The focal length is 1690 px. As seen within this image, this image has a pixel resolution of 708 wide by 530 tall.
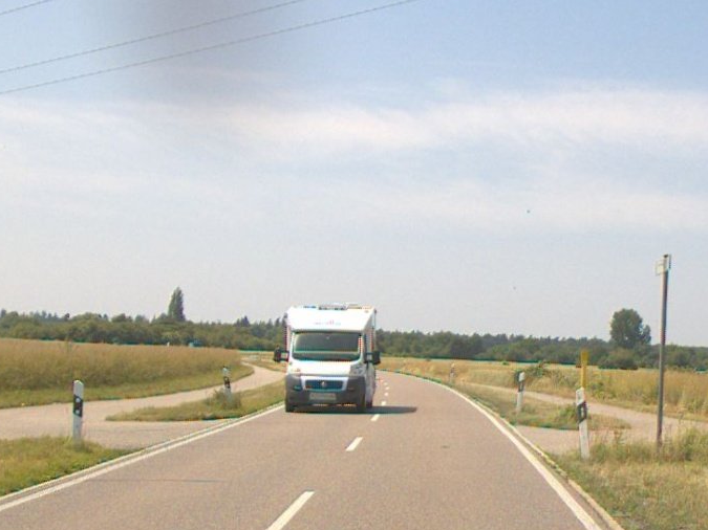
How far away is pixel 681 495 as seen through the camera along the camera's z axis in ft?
59.8

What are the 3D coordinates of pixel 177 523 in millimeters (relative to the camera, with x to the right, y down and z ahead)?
(-1557, 2188, 15149)

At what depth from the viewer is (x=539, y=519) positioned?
614 inches

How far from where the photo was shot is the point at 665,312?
2516cm

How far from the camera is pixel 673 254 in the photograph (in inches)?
960

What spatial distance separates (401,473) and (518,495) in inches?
136

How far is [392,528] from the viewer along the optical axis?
14.9m

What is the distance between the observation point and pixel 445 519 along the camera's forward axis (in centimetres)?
1555

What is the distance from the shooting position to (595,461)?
23.7 meters

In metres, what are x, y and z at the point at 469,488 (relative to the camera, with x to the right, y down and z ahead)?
(1.30, 2.40, 18.96)

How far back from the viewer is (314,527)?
48.5ft

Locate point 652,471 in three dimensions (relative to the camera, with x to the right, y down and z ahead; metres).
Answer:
(3.99, 2.63, 22.30)

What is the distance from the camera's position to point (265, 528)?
14745 mm
